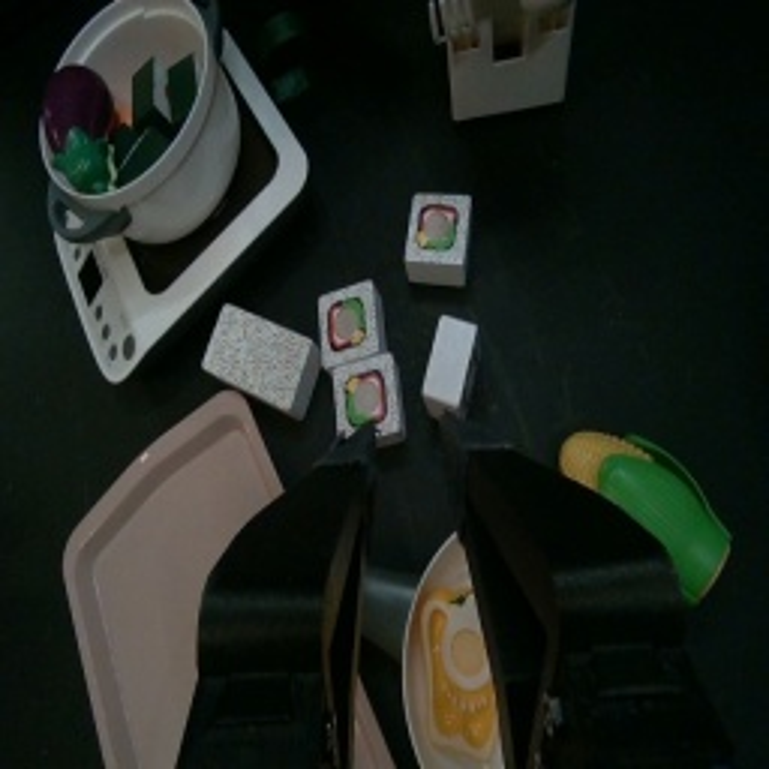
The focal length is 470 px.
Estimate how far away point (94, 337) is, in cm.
33.0
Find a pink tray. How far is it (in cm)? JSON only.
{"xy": [136, 566], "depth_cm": 30.2}
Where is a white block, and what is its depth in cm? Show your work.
Location: (274, 364)
Edges: (213, 335), (312, 384)
Span in pixels = √((312 − 213)² + (384 − 335)²) = 110 px
True span ≈ 7.3 cm
Depth = focal length × true span / span in pixels = 470 × 7.3 / 110 = 31.2 cm
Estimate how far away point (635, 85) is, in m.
0.31
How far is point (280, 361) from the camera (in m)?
0.29
